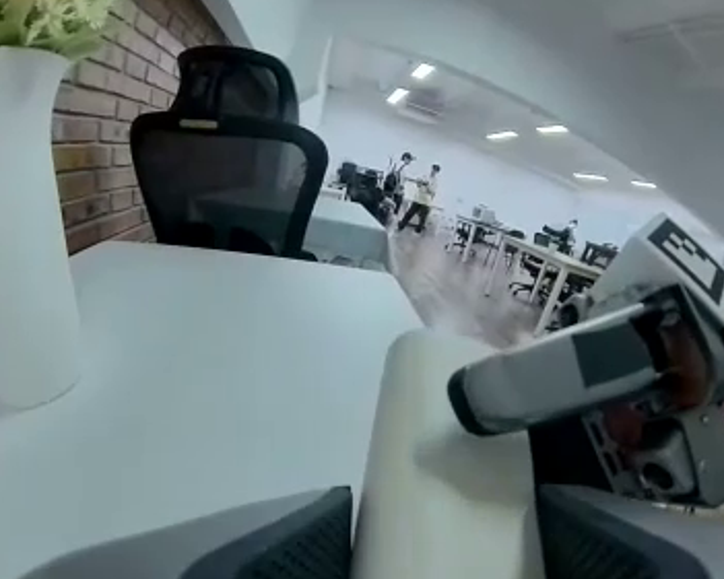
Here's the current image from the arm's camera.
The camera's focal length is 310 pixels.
Query: Not the pixel distance, the real one: how far is the black office chair at (229, 172) from the surface at (328, 110)? Answer in m. Round it.
Result: 5.5 m
Query: If I'm looking through this camera, how far away is the black office chair at (229, 172)? Answer in m. Round it.
Result: 0.7 m
Query: Is the surface at (328, 110) further away from the camera than the surface at (560, 83)? Answer yes or no.
Result: yes
Query: What distance separates the surface at (244, 188) from the surface at (477, 252)? Answer in m. Round it.
Result: 5.3 m
Query: Is the surface at (205, 149) farther from the camera than the surface at (485, 106), or is it the other way around?
Result: the surface at (485, 106)
Query: Estimate the extra distance from the camera to the surface at (244, 188) compared with the surface at (281, 419). Answer in m. Round it.
Result: 0.5 m
Query: Camera-to-surface at (477, 252) range? Answer in m. Round it.
Result: 5.4 m
Query: How far is the surface at (485, 106) located from the surface at (281, 419)? Answer in m. Round it.
Result: 6.1 m
